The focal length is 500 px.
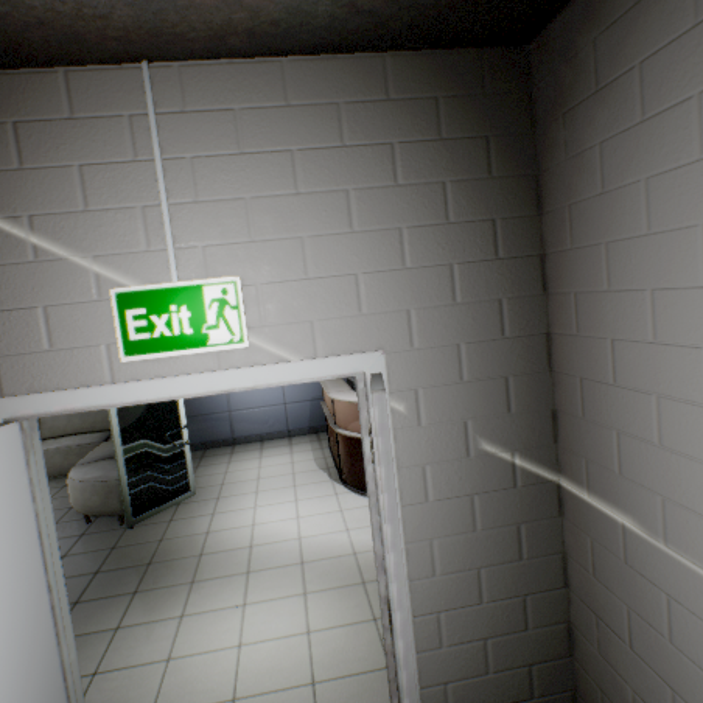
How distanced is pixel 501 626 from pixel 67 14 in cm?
282

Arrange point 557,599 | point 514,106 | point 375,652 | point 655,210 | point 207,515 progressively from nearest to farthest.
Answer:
point 655,210 < point 514,106 < point 557,599 < point 375,652 < point 207,515

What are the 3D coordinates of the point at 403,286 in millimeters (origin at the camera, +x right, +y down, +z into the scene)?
(212, -267, 2039)

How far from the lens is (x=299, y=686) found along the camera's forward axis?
10.5ft

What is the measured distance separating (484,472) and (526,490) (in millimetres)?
217

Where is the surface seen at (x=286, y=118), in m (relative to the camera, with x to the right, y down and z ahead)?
(-0.25, -0.90, 1.91)

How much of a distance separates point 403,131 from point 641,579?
6.15 ft

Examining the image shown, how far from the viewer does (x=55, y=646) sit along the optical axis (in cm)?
192

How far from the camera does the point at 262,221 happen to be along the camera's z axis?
6.34 ft

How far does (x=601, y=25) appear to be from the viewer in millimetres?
1597

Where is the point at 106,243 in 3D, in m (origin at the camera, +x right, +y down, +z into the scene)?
(-0.92, -0.41, 1.86)

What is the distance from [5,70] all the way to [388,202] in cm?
146

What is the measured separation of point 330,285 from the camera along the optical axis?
200 centimetres

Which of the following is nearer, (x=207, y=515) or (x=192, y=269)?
(x=192, y=269)

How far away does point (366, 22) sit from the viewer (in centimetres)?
171

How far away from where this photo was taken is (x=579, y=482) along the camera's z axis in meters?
2.07

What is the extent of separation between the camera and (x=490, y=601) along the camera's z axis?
2230 mm

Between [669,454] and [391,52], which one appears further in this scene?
[391,52]

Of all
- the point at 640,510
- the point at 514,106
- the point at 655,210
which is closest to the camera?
the point at 655,210

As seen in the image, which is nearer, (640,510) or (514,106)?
(640,510)

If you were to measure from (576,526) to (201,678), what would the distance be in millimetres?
2714

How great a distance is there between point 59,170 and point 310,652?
3321 millimetres

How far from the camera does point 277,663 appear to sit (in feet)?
11.2
